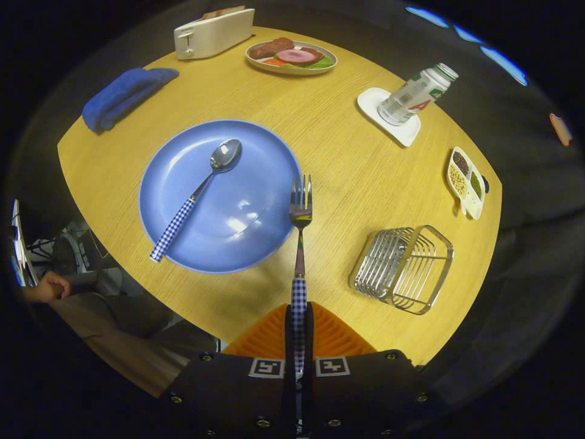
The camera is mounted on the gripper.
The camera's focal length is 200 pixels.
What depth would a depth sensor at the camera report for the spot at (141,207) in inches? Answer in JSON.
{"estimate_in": 7.6}
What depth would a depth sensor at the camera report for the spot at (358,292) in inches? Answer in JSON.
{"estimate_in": 10.0}
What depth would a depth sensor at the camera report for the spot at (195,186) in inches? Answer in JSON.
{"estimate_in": 9.2}
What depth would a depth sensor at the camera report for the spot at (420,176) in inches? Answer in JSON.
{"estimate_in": 11.9}
